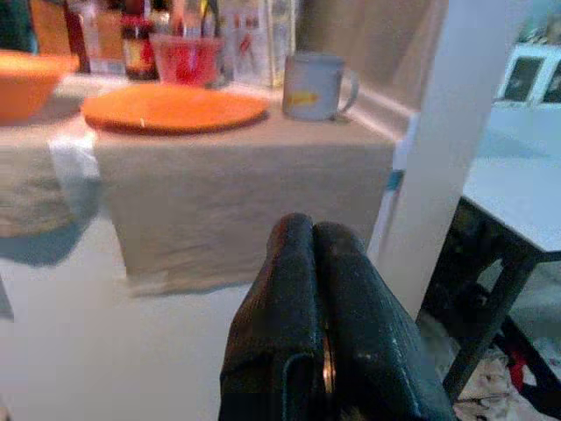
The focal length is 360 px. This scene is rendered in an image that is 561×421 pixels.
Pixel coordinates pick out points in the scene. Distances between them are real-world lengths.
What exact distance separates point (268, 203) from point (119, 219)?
6.36 inches

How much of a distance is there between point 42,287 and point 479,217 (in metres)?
0.554

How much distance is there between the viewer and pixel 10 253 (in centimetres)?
38.7

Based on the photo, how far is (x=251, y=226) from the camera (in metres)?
0.420

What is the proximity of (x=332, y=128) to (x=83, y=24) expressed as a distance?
1.717 feet

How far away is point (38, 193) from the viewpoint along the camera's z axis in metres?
0.341

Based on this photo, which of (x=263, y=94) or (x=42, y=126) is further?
(x=263, y=94)

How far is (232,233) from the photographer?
0.421 metres

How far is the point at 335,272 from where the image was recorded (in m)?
0.070

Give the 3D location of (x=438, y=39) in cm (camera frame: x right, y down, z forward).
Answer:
(16.2, -17.7, 36.8)

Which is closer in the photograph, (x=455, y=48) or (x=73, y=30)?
(x=455, y=48)

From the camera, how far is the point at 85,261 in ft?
1.351

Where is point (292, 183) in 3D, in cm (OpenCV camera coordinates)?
(1.0, -3.0, 40.0)

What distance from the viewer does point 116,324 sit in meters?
0.468

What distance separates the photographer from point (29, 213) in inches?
13.66

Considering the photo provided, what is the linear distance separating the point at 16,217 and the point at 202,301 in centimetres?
23.1

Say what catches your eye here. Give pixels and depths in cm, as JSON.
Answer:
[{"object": "grey mug", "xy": [310, 85], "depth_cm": 44.5}, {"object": "beige cloth", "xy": [237, 185], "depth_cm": 38.6}]

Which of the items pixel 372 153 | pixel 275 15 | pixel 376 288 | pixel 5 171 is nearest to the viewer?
pixel 376 288
